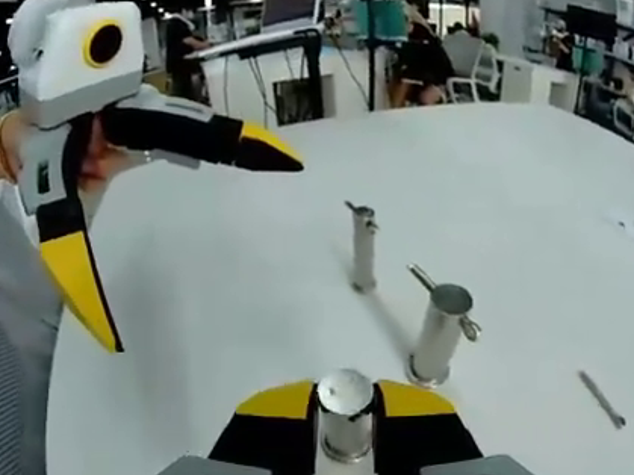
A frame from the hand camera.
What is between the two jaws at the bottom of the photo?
A round-topped metal cylinder
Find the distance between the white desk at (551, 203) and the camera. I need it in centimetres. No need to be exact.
30 centimeters
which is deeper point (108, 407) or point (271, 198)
point (271, 198)
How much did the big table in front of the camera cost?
I can't tell the table's price from a photo.
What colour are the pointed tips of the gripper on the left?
They are yellow and black.
